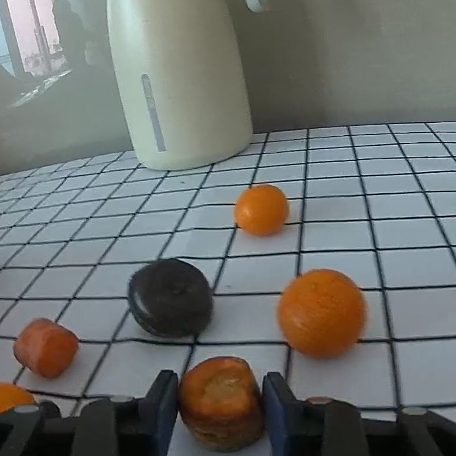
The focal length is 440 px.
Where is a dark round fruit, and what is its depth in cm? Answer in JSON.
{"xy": [167, 294], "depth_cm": 21.3}
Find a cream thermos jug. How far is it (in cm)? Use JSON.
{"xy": [174, 46], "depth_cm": 37.1}
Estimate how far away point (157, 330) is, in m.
0.212
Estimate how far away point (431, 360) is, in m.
0.174
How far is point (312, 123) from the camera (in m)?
0.515
